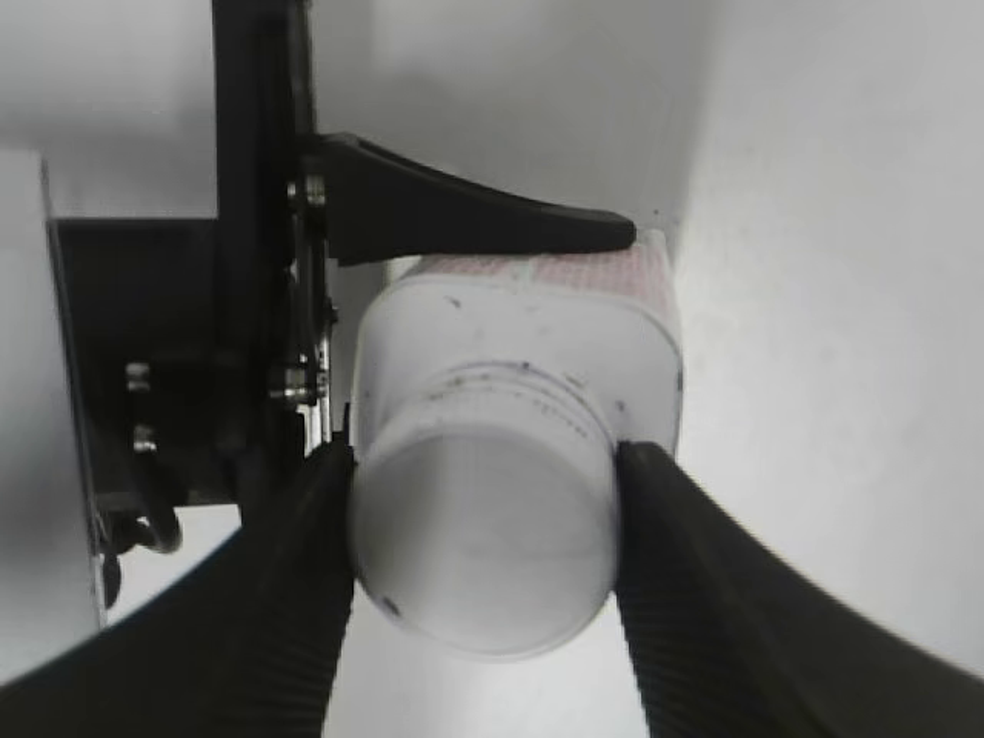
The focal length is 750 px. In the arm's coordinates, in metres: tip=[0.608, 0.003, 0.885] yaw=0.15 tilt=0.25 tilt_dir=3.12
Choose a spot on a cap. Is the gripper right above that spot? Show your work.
Cap: pixel (483, 538)
Going straight down, the gripper lands at: (488, 499)
Gap right in the picture ≈ 0.004 m
Gap up in the picture ≈ 0.007 m (measured in the arm's xy plane; from this camera angle, the point appears below the landing spot)
Picture right, in the arm's axes = (cos(yaw), sin(yaw)) = (cos(0.15), sin(0.15)) = (0.989, 0.149)
Picture up, in the arm's axes = (-sin(yaw), cos(yaw)) = (-0.149, 0.989)
Move = gap right * picture right + gap up * picture up = 0.004 * (0.989, 0.149) + 0.007 * (-0.149, 0.989) = (0.003, 0.008) m
Target = tip + move = (0.608, 0.003) + (0.003, 0.008) = (0.611, 0.011) m
Length of the move = sqrt(0.003^2 + 0.008^2) = 0.009 m
Lined up (within 0.02 m)? 0.009 < 0.02, so yes
